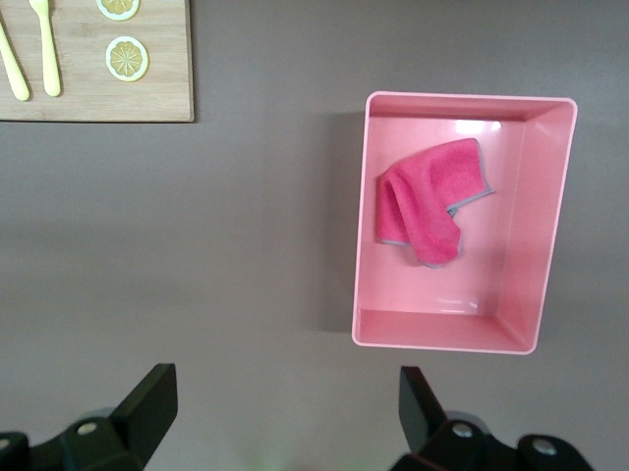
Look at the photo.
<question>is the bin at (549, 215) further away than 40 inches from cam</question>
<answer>no</answer>
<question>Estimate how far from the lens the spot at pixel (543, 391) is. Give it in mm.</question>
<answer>Around 613 millimeters.</answer>
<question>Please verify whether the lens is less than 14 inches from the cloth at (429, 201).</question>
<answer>no</answer>
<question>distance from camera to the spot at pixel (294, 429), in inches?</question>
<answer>I'd estimate 26 inches.</answer>
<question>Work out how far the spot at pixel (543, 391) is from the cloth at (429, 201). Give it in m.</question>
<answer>That's roughly 0.38 meters.</answer>
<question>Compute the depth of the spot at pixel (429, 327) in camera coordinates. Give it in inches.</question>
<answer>It's 22 inches away.</answer>
